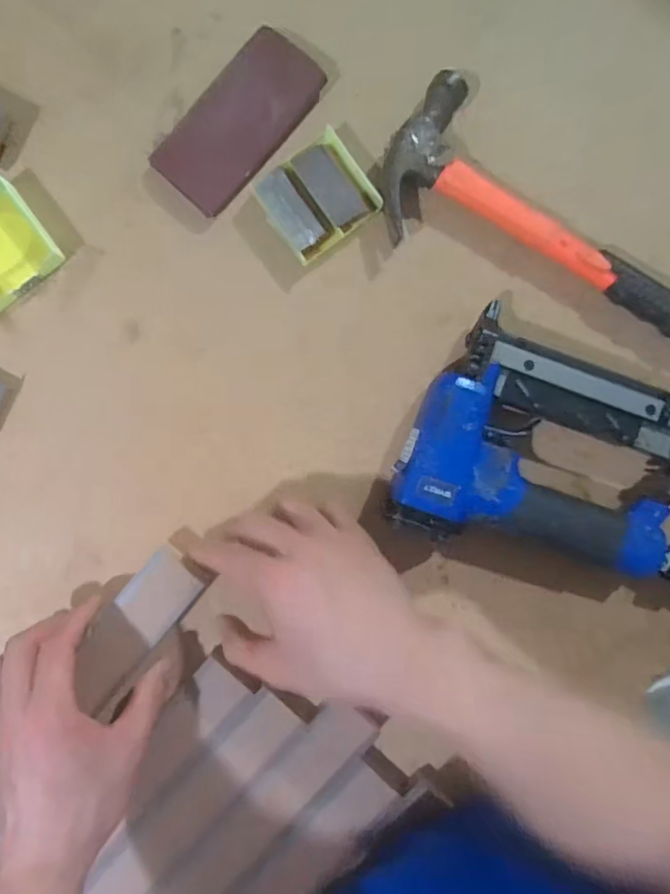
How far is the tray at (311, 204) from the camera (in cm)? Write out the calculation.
Opposite edges: (274, 230), (359, 165)
Actual size ~ 7.1 cm
Size in the image = sqrt((359 - 274)**2 + (230 - 165)**2) = 107 px
Focal length ~ 530 px
Distance = focal length * actual size / size in the image = 530 * 7.1 / 107 = 35.2 cm
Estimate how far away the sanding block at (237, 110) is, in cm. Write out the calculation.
Opposite edges: (302, 48), (178, 191)
Actual size ~ 12.4 cm
Size in the image = sqrt((302 - 178)**2 + (191 - 48)**2) = 189 px
Distance = focal length * actual size / size in the image = 530 * 12.4 / 189 = 34.8 cm
